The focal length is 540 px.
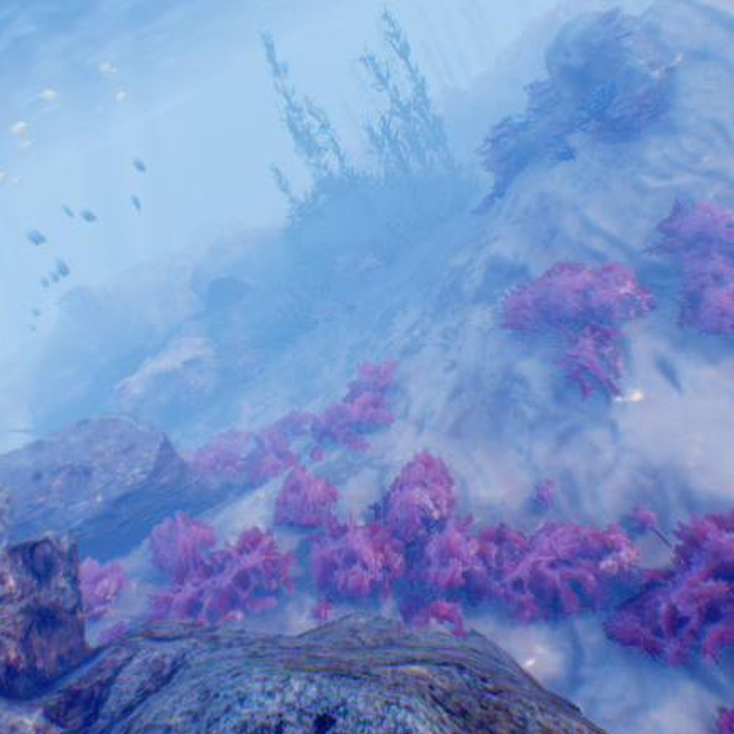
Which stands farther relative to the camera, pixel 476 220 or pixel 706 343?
pixel 476 220

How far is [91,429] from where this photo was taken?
38.3 ft

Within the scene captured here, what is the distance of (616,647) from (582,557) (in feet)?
3.96

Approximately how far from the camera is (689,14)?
1129 centimetres

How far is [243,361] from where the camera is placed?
20187mm

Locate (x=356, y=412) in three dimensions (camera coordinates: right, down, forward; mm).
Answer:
(-190, 942, 11822)

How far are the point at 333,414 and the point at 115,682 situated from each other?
24.5 feet

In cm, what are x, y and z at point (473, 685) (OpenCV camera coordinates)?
(66, 192, 344)

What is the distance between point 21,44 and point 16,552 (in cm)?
2195

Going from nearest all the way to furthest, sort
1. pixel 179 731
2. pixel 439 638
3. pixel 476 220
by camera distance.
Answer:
1. pixel 179 731
2. pixel 439 638
3. pixel 476 220

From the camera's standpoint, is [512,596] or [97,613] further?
[97,613]

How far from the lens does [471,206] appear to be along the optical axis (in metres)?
20.2

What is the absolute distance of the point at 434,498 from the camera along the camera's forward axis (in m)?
8.85

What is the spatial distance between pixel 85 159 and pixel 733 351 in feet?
239

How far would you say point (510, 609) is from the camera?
286 inches

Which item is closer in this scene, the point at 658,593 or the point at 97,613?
the point at 658,593

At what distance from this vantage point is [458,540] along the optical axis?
7.63m

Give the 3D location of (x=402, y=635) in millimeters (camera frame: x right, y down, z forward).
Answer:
(354, 2534, 5371)

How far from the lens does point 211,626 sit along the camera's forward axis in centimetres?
573

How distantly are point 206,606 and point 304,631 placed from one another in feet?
8.83

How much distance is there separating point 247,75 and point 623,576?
7617 cm

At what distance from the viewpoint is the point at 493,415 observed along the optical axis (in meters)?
10.1

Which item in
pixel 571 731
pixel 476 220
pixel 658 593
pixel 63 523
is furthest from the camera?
pixel 476 220
